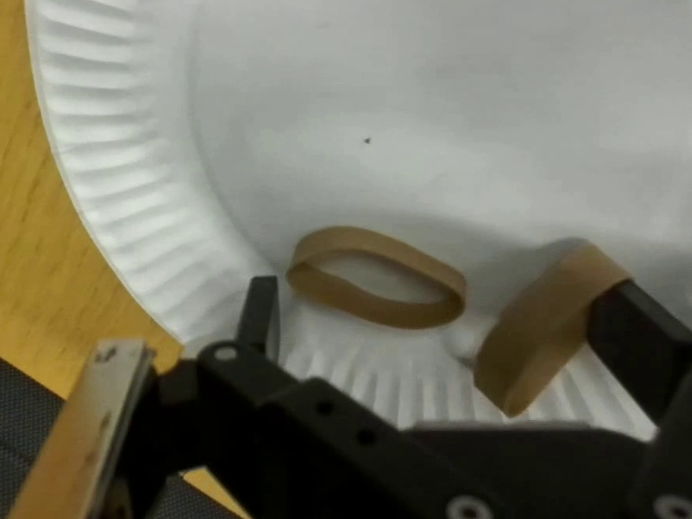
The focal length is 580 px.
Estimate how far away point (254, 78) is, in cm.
16.4
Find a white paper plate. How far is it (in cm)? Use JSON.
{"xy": [480, 104], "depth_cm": 15.1}
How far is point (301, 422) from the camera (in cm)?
8.7
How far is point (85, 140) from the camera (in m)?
0.18
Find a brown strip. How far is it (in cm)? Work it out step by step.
Position in the image: (330, 243)
Endpoints: (295, 249), (463, 307)
Span in pixels = sqrt((463 - 295)^2 + (307 - 249)^2) = 178 px
Actual span ≈ 5.6 cm
Distance = focal length * actual span / span in pixels = 580 * 5.6 / 178 = 18.2 cm
